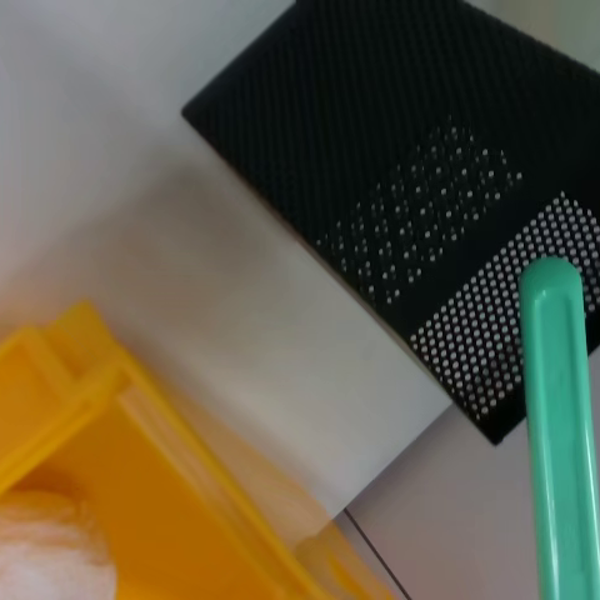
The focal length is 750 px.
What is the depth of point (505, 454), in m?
0.393
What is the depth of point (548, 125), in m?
0.159
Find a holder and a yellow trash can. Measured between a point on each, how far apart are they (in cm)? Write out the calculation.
Holder: pixel (414, 201), depth ≈ 16.5 cm
Yellow trash can: pixel (140, 489), depth ≈ 27.8 cm
Gap in the image plane ≈ 13.1 cm
Depth gap = 27.8 - 16.5 = 11.3 cm
Distance = √(gap in the image plane² + depth gap²) = √(13.1² + 11.3²) = 17.3 cm
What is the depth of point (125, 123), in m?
0.209
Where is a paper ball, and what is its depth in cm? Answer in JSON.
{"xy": [33, 560], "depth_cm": 22.8}
